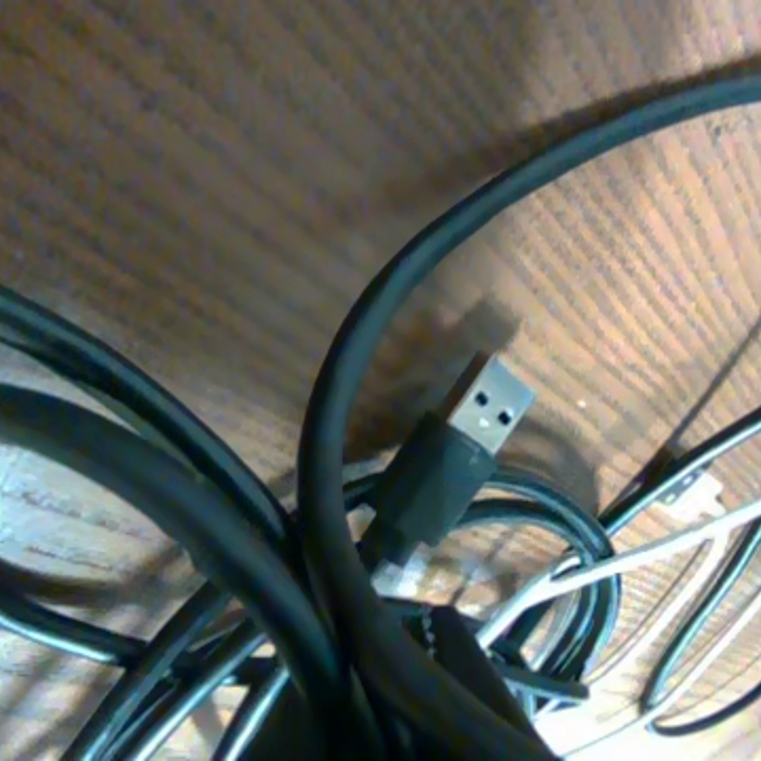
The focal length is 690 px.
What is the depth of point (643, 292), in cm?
12.7
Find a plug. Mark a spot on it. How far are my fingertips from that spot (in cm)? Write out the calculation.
Where the fingertips would meet: at (377, 625), depth ≈ 9.5 cm
Plug: at (440, 472), depth ≈ 10.7 cm
Ahead = object depth - fingertip depth = 10.7 - 9.5 = 1.2 cm
Right of the fingertips ≈ 1.0 cm
Down from the fingertips ≈ -2.0 cm
Straight-line distance = √(ahead² + right² + down²) = √(1.2² + 1.0² + (-2.0)²) = 2.5 cm
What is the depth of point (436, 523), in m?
0.109
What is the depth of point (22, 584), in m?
0.091
